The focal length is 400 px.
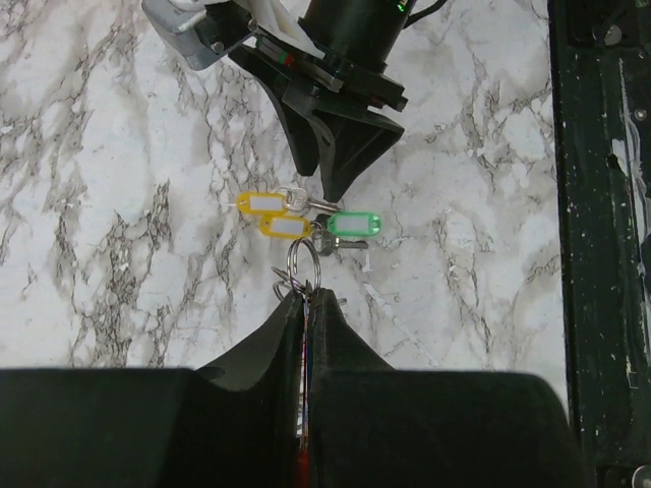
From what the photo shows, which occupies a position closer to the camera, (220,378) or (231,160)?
(220,378)

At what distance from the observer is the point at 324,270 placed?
0.361 m

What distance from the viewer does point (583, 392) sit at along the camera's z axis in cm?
32.9

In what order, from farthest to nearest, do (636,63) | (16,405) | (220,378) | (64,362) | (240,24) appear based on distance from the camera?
(636,63) → (64,362) → (240,24) → (220,378) → (16,405)

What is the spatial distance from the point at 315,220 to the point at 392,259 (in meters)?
0.079

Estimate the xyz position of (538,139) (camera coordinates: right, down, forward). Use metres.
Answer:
(0.208, -0.109, 0.393)

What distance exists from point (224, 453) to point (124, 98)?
0.461 meters

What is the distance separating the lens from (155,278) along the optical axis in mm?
361

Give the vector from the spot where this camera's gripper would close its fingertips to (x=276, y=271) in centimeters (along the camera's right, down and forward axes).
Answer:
(-4.0, 0.2, 20.8)

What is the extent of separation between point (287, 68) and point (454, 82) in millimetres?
259

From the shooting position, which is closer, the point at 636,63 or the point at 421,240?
the point at 421,240

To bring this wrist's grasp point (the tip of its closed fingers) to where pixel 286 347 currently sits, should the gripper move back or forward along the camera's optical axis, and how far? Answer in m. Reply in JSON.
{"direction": "back", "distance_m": 0.059}

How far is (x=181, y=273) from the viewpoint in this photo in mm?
362

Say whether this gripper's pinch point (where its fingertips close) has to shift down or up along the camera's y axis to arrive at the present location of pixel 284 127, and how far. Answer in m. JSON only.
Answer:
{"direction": "up", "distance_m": 0.108}

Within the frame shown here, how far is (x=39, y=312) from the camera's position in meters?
0.355

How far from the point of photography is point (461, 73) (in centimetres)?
41.5

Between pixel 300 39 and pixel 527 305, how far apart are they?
286mm

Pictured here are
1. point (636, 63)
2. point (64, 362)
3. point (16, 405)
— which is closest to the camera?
point (16, 405)

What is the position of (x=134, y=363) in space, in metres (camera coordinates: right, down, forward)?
(-0.168, 0.099, 0.343)

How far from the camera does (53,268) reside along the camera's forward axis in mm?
365

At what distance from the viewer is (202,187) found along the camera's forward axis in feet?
1.264

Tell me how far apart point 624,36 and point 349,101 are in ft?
1.243

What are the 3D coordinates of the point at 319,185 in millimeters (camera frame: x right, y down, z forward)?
(-9, -61, 384)

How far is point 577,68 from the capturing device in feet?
1.362

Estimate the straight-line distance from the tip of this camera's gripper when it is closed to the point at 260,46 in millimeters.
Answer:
156

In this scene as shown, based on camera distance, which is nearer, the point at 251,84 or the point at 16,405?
the point at 16,405

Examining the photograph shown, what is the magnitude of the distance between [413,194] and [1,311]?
0.392m
